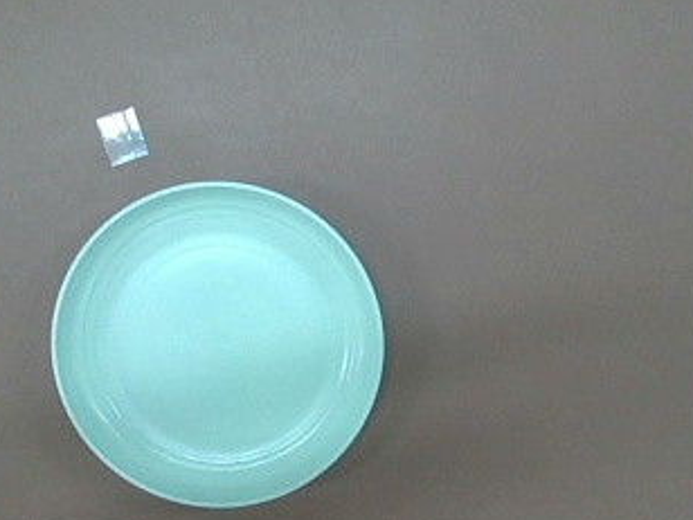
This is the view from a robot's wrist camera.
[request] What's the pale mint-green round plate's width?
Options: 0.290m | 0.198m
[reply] 0.198m
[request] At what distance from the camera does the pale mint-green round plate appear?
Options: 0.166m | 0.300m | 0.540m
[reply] 0.540m
